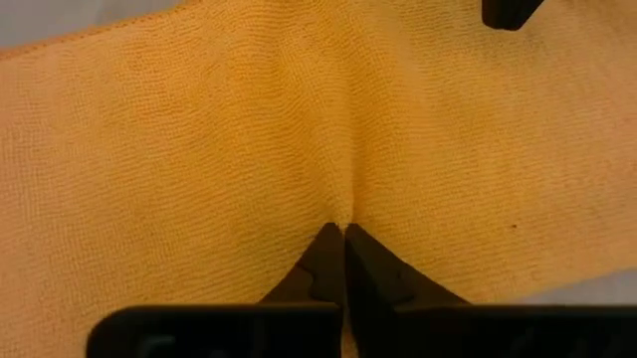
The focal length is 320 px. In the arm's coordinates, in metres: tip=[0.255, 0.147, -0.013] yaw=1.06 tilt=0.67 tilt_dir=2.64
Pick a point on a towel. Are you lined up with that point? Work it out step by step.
Towel: pixel (343, 213)
Going straight down, the gripper lands at: (348, 235)
Gap right in the image ≈ -0.002 m
Gap up in the image ≈ 0.007 m
Image right, in the arm's axes = (cos(yaw), sin(yaw)) = (cos(1.06), sin(1.06)) = (0.489, 0.872)
Image up, in the arm's axes = (-sin(yaw), cos(yaw)) = (-0.872, 0.489)
Move = gap right · image right + gap up · image up = -0.002 · (0.489, 0.872) + 0.007 · (-0.872, 0.489) = (-0.007, 0.002) m
Goal = tip + move = (0.255, 0.147) + (-0.007, 0.002) = (0.248, 0.149) m
Length of the move = √((-0.007)² + 0.002²) = 0.007 m
Lined up (within 0.02 m)? 0.007 < 0.02, so yes
